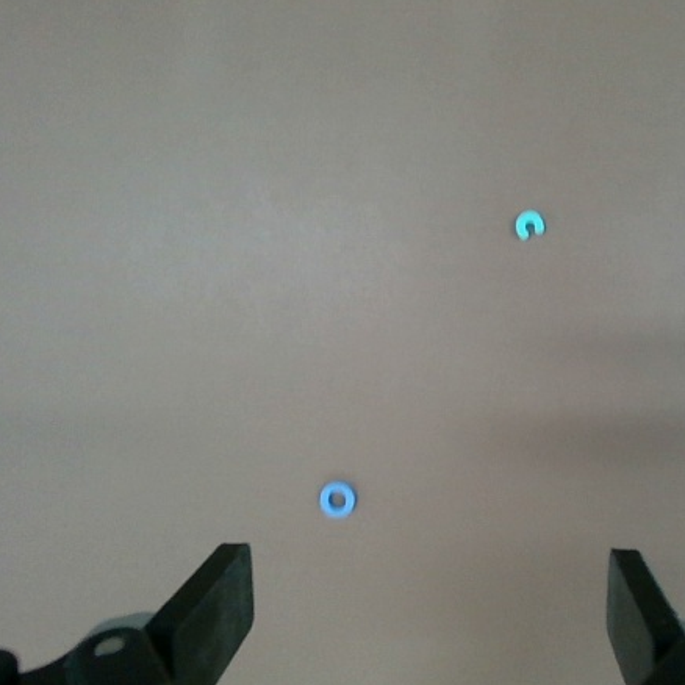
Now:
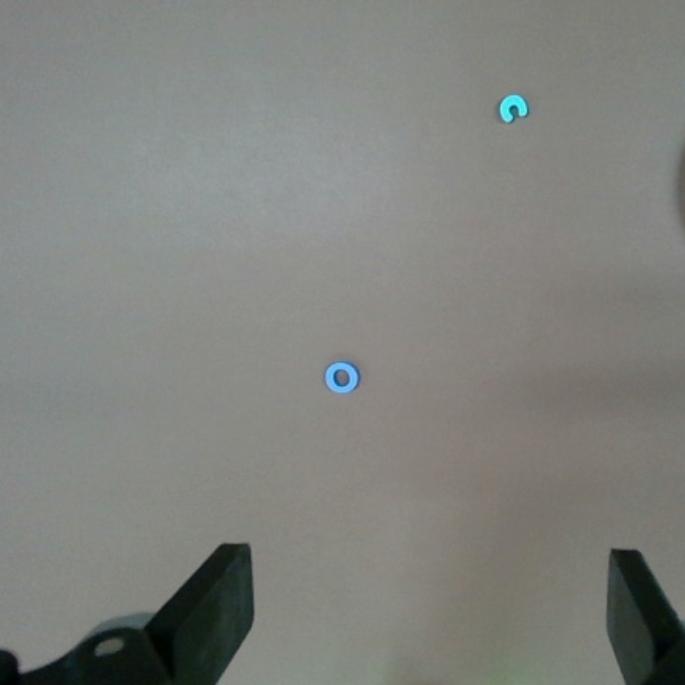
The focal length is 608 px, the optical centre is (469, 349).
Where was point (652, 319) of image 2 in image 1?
[672, 446]
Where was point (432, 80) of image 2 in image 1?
[446, 194]
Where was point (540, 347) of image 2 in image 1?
[552, 473]
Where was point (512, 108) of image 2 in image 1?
[528, 225]
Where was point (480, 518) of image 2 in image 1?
[482, 658]
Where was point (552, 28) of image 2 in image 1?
[571, 147]
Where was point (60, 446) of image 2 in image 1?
[19, 567]
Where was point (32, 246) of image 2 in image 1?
[11, 349]
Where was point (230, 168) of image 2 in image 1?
[230, 275]
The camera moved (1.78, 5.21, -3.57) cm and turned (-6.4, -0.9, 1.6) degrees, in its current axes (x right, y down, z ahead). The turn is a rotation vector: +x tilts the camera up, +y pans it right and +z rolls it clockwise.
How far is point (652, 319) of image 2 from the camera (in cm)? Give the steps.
In image 1: (672, 446)
Lens distortion: small
Without the rotation = (672, 446) rotated by (6.4, 0.9, -1.6) degrees = (682, 372)
Disparity in y = 372 - 319 = 53 px
Pixels from centre = 372 - 349 = 23 px
Depth = (focal length * move down - pixels from centre * move ahead) / disparity = (608 * 5.21 - 23 * (-3.57)) / 53 = (3167.68 - (-82.11)) / 53 = 3249.79 / 53 = 61.3 cm
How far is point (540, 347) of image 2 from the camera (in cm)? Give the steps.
In image 1: (552, 473)
Lens distortion: small
Without the rotation = (552, 473) rotated by (6.4, 0.9, -1.6) degrees = (563, 401)
Disparity in y = 401 - 347 = 54 px
Pixels from centre = 401 - 349 = 52 px
Depth = (focal length * move down - pixels from centre * move ahead) / disparity = (608 * 5.21 - 52 * (-3.57)) / 54 = (3167.68 - (-185.64)) / 54 = 3353.32 / 54 = 62.1 cm
